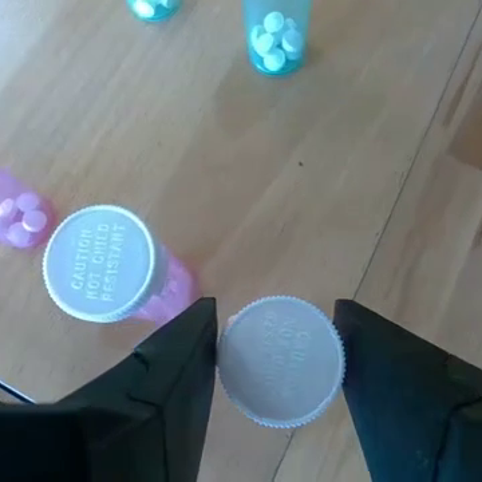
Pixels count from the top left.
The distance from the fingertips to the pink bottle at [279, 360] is 0.021 meters.
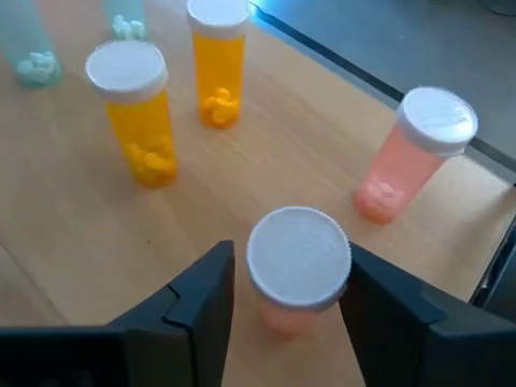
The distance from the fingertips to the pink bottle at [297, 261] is 0.022 meters.
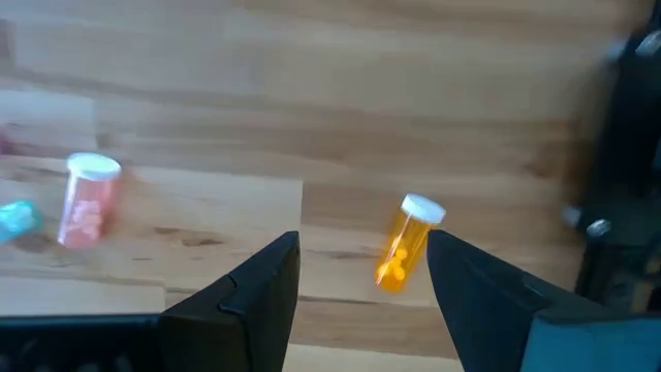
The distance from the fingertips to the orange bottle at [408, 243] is 0.135 meters.
